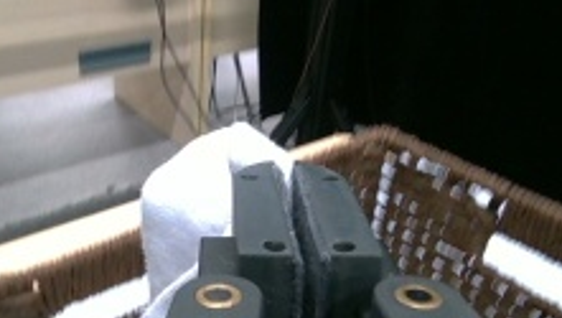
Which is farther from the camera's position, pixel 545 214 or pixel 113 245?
pixel 545 214

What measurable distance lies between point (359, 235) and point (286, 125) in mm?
1432

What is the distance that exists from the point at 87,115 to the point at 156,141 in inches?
12.77

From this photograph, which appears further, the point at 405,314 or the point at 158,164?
the point at 158,164

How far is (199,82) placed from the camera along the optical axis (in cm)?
172.2

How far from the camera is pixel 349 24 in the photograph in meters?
1.509

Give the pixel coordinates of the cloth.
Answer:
(189,209)

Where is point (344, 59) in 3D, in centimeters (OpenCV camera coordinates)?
(17.0, -27.3, 156.0)

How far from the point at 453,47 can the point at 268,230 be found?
1439 millimetres

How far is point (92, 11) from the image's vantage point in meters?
1.402

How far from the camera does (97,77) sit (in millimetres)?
1496

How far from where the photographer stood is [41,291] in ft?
0.754

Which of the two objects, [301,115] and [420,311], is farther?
[301,115]

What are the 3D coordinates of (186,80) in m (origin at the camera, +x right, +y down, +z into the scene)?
(-0.293, -0.242, 1.693)

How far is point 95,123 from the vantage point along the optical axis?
1957 millimetres

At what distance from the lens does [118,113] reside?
2045 mm

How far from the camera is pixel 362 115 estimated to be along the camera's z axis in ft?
5.504

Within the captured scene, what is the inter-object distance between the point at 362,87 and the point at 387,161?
1303 mm
